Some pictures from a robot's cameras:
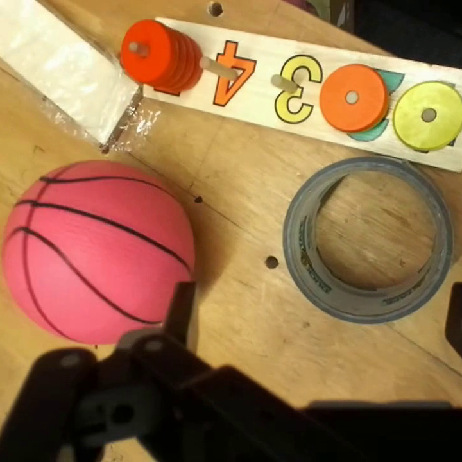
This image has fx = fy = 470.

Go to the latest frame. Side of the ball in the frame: left.
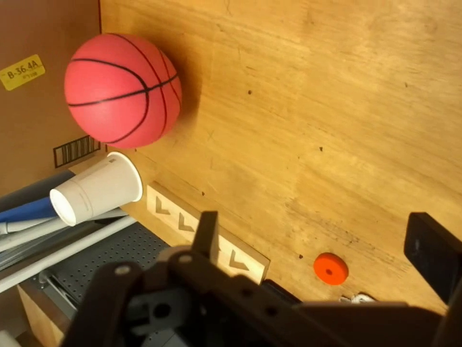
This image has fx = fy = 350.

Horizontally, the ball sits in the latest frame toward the left.
